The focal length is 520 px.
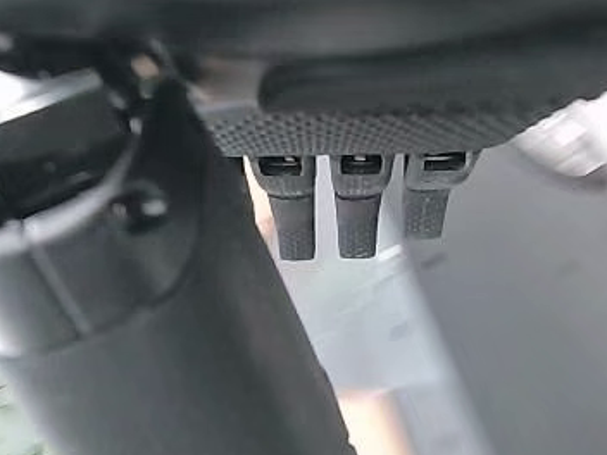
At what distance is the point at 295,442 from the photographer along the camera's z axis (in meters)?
0.072

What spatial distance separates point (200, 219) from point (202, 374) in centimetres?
1.9

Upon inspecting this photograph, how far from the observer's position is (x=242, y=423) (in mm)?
66

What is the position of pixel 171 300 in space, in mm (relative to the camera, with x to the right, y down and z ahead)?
(-15, 8, 58)

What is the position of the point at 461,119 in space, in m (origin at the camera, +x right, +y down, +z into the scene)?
(0.021, -0.014, 0.072)

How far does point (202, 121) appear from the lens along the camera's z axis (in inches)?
2.59

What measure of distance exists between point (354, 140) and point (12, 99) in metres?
0.046

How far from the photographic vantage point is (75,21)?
51 millimetres

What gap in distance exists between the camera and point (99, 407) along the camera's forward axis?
0.193 feet

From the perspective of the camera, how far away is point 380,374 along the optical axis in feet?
1.342

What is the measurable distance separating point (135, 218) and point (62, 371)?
0.020 meters

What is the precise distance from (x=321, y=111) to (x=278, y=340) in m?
0.031

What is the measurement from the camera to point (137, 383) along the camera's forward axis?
58mm

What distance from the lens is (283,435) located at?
71 mm

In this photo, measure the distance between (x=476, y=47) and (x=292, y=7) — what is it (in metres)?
0.019

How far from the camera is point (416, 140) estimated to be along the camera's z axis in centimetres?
8.0

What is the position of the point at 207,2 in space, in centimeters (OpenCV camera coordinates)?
(-0.9, -2.0, 5.0)
